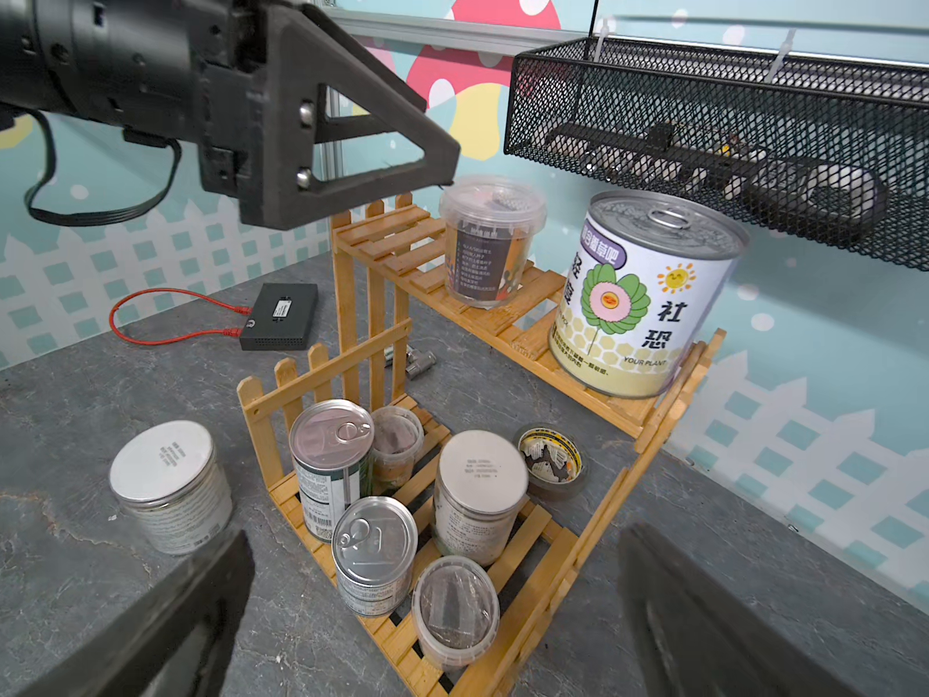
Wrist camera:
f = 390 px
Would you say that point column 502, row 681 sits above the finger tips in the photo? No.
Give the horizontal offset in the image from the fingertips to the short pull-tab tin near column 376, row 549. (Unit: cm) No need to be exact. 5 cm to the left to line up with the short pull-tab tin near column 376, row 549.
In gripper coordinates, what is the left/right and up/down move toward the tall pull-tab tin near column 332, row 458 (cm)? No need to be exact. In the gripper's frame, pointing the fingers straight at the tall pull-tab tin near column 332, row 458 calls for a shift of 9 cm to the left and 15 cm down.
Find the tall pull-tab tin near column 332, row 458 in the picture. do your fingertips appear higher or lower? The fingertips are lower in the picture.
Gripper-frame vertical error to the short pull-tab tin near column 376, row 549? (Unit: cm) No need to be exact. The up/down offset of the short pull-tab tin near column 376, row 549 from the tool axis, in gripper coordinates, is 22 cm down.
